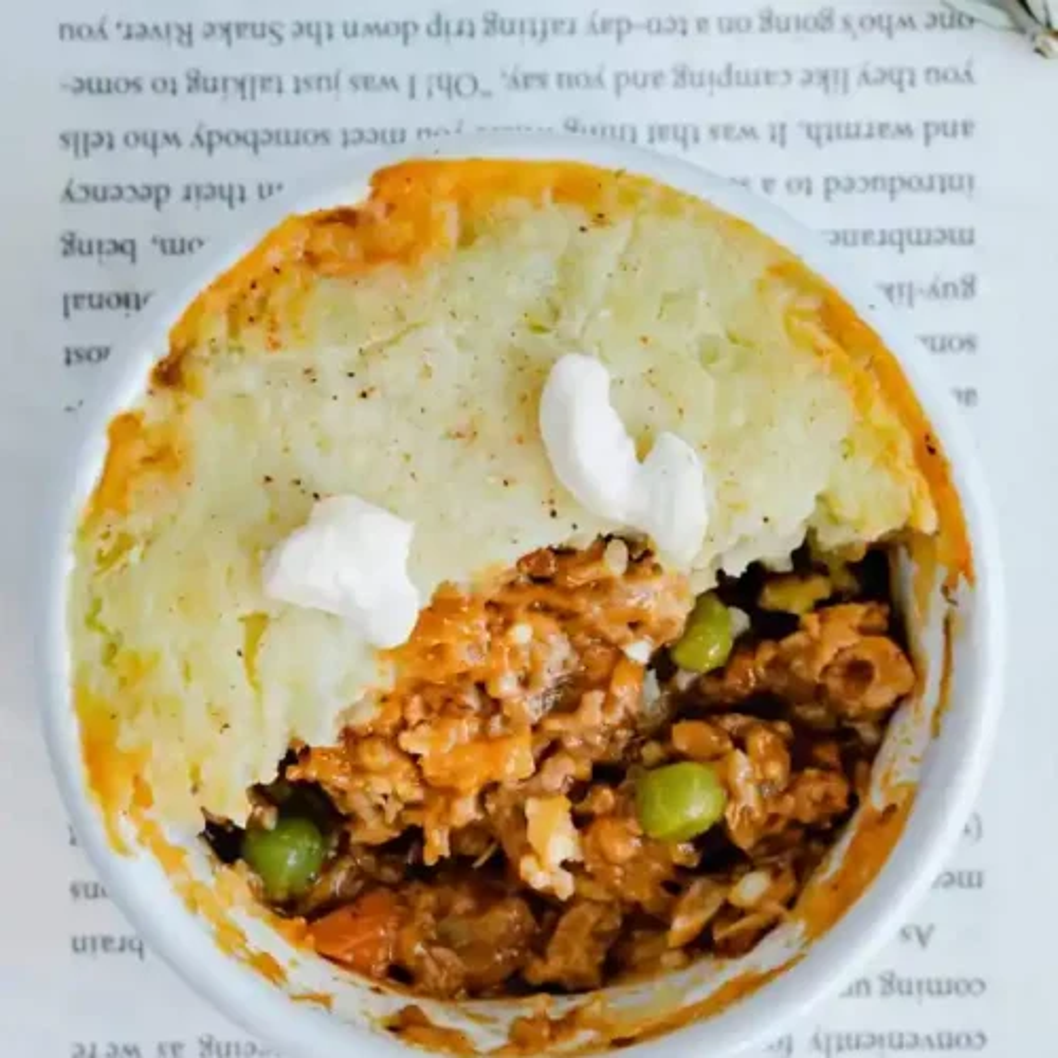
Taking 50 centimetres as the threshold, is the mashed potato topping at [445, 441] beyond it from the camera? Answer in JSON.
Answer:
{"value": false}
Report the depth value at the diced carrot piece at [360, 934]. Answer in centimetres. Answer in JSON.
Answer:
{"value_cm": 26.9}
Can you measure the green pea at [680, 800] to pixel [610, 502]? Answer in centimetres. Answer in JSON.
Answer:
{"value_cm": 3.3}
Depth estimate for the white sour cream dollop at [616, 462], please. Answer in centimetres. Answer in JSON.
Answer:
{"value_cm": 24.7}
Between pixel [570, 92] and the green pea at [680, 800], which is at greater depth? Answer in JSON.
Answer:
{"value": "pixel [570, 92]"}
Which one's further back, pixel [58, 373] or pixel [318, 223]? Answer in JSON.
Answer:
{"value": "pixel [58, 373]"}
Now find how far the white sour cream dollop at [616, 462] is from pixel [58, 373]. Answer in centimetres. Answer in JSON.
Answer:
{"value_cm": 8.3}
